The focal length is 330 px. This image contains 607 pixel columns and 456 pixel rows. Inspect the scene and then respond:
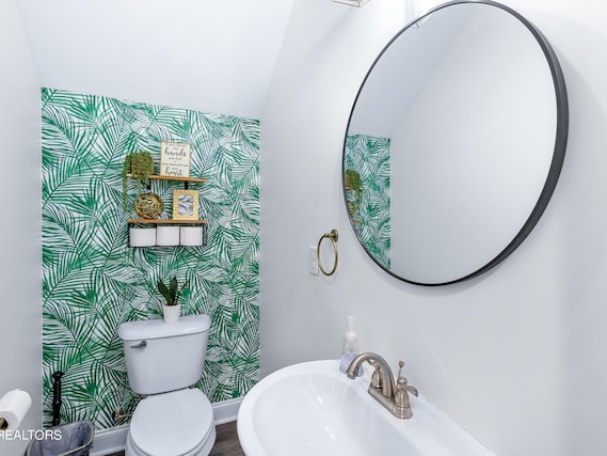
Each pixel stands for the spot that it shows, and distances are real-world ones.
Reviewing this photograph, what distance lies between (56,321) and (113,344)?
31cm

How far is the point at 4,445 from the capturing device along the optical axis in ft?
3.96

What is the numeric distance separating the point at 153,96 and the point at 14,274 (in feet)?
3.73

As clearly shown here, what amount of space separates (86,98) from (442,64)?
5.99 ft

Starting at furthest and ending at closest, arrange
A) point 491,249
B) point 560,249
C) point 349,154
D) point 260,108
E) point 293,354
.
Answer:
point 260,108 → point 293,354 → point 349,154 → point 491,249 → point 560,249

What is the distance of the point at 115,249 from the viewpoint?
1881 mm

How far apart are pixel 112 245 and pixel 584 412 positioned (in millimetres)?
2038

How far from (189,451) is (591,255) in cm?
149

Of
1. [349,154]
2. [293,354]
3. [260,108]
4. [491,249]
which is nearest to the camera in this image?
[491,249]

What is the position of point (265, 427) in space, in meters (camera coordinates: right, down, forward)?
(-0.10, 0.51, 0.85)

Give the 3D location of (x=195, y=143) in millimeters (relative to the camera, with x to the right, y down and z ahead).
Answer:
(-656, -514, 2039)

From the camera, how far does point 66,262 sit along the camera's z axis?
178 cm

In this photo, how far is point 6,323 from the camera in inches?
47.2

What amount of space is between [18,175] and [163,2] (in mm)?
1002

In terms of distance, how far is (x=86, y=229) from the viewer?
1821 millimetres

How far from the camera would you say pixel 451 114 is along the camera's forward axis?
793 mm

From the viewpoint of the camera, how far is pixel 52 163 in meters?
1.74

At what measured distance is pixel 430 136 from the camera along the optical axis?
33.8 inches

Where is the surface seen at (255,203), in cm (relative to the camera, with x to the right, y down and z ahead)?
(-32, -16, 220)

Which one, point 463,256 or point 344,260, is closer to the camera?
point 463,256

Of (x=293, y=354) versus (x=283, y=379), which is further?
(x=293, y=354)

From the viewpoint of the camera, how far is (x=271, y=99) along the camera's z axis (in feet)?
6.52
